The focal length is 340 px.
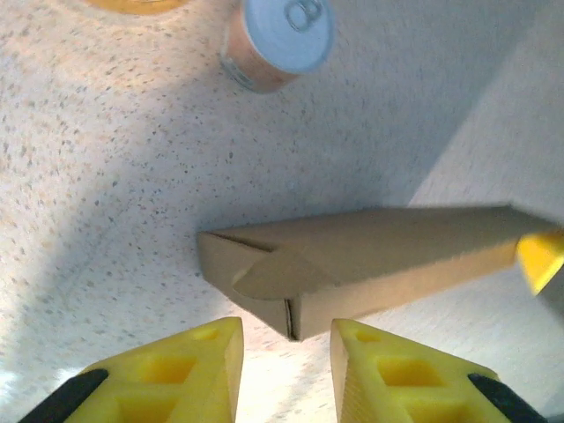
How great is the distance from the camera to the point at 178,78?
274 millimetres

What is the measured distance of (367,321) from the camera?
1.221 ft

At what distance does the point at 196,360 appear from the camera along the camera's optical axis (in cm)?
6.9

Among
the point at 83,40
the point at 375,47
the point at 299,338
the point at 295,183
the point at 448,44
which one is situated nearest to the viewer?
the point at 299,338

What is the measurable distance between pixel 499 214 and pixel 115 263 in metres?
0.295

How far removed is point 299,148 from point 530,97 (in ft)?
1.334

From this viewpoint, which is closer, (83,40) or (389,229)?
(389,229)

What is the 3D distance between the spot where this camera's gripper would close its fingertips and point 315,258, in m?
0.066

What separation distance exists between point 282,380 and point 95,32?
33.2cm

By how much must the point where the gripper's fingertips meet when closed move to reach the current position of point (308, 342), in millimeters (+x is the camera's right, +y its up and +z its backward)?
(25, -96, -246)

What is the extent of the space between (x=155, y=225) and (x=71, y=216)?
0.058m

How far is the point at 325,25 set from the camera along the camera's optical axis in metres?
0.264

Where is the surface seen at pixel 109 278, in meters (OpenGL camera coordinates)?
(-0.130, -0.051, -0.256)

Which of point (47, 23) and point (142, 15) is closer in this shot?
point (47, 23)

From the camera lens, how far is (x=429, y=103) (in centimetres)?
40.6

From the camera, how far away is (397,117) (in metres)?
0.383

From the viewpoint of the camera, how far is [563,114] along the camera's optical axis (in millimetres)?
546

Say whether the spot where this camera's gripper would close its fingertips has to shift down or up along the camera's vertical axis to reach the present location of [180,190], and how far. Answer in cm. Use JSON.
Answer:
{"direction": "up", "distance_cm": 5.1}

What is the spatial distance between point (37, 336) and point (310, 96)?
296 mm

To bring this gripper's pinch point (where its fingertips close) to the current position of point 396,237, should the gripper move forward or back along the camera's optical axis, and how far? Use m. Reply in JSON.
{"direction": "forward", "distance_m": 0.106}

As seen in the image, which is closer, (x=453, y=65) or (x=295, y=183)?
(x=295, y=183)

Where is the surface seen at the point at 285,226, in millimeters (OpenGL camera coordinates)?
(2, -12, -271)

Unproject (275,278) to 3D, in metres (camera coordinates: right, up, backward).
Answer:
(-0.003, -0.027, -0.140)

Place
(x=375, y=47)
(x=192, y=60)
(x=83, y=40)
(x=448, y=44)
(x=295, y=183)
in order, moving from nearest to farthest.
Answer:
(x=83, y=40)
(x=192, y=60)
(x=295, y=183)
(x=375, y=47)
(x=448, y=44)

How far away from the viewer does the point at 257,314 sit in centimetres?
18.5

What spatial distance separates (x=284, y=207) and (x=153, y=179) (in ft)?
0.386

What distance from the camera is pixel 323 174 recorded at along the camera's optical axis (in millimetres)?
341
